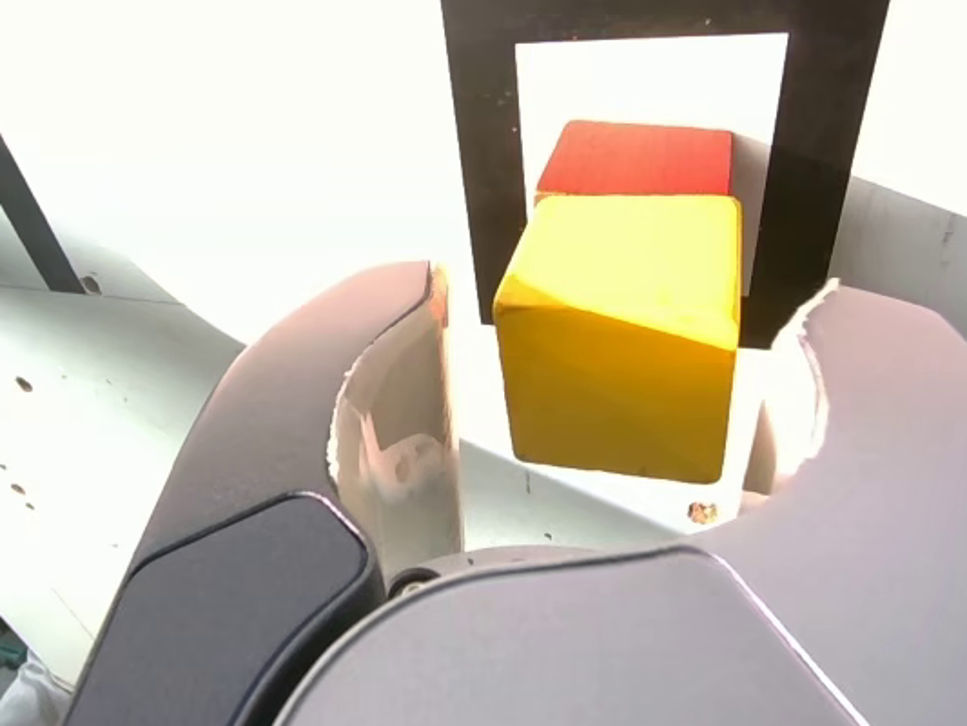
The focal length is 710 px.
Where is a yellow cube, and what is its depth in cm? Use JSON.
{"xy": [617, 302], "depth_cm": 11.6}
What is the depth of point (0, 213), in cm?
27.5
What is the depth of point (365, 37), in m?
0.18
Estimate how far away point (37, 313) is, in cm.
30.9
